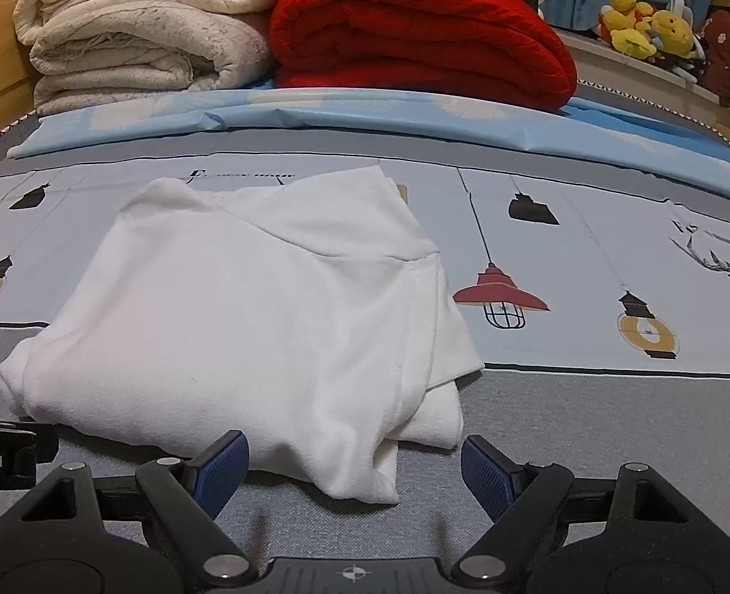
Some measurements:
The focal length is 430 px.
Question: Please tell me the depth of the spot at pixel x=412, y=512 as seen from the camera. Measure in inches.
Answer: Around 8 inches.

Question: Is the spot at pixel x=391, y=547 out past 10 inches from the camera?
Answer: No

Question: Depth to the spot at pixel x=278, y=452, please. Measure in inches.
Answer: That's 8 inches.

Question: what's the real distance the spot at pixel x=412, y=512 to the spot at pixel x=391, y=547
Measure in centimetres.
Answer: Roughly 2 centimetres.

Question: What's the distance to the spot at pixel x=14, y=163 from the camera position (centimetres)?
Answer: Maybe 56 centimetres.

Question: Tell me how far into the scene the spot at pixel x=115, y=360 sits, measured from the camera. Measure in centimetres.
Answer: Looks like 20 centimetres.

